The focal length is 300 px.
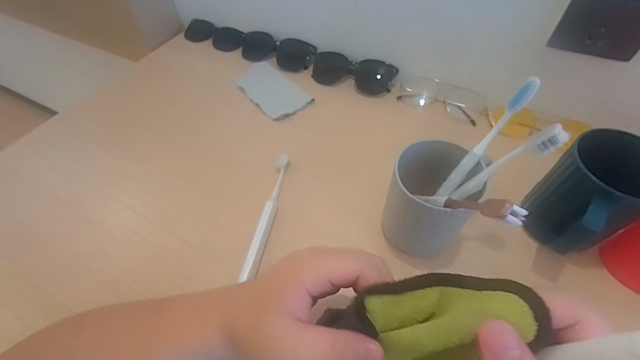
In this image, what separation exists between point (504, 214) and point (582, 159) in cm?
15.1

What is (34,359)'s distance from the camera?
0.235m

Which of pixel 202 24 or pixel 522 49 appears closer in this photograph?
pixel 522 49

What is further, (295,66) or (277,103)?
(295,66)

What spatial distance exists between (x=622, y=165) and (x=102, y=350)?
0.448 metres

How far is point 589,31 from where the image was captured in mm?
337

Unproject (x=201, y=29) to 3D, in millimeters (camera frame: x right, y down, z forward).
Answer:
(-221, -281, 569)

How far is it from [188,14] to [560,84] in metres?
0.647

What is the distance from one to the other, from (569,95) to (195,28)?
2.036 ft

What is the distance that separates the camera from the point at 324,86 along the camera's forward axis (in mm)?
500

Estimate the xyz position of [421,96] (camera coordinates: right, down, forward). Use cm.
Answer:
(15.9, -13.0, 47.5)

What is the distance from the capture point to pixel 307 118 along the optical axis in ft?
1.535

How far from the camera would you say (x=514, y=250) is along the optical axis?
13.22 inches

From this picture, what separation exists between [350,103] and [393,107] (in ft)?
0.221

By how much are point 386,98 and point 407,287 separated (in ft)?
1.180

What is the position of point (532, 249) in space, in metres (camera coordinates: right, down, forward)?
(0.233, 0.076, 0.335)

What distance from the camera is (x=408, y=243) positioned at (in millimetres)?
331

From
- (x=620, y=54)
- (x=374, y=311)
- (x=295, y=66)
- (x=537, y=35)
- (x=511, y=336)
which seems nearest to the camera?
(x=511, y=336)

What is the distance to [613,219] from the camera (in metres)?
0.250

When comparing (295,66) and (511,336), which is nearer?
(511,336)

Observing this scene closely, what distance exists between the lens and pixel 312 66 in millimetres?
526

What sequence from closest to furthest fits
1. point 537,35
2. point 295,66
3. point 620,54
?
point 620,54
point 537,35
point 295,66

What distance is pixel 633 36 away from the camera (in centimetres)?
32.1
